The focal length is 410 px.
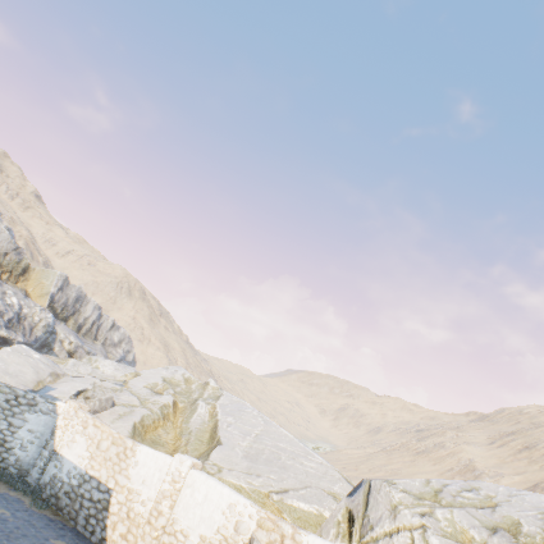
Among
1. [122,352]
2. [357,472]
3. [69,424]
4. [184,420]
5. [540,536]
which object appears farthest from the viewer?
[357,472]

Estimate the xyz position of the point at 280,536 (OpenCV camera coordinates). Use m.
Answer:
(0.23, 6.23, 8.93)

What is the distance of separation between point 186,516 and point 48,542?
3.89 meters

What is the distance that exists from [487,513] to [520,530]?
2.98ft

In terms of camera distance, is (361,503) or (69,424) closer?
(361,503)

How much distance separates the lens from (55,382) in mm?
20138

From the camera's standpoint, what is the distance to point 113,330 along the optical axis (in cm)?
4427

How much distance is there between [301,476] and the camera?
1400 centimetres

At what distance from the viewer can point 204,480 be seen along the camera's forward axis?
10.9 metres

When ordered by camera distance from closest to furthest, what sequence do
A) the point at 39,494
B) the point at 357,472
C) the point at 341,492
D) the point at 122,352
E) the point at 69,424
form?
the point at 341,492
the point at 39,494
the point at 69,424
the point at 122,352
the point at 357,472

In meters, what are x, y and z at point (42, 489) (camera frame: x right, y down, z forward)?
(-7.85, 7.64, 14.16)

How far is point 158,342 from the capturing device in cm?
8019

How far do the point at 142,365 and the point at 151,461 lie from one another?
61304 mm

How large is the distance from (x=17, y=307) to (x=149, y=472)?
75.2 ft

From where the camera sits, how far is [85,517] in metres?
12.5

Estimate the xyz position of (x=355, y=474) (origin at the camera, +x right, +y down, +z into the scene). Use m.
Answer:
(14.33, 34.87, 65.42)

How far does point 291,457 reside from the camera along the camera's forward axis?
15500mm

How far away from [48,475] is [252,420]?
8414mm

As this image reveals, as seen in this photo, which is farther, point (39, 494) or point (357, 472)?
point (357, 472)

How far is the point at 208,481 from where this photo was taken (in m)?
10.8

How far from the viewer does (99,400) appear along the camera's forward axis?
18.5 metres

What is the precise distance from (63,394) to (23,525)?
606cm
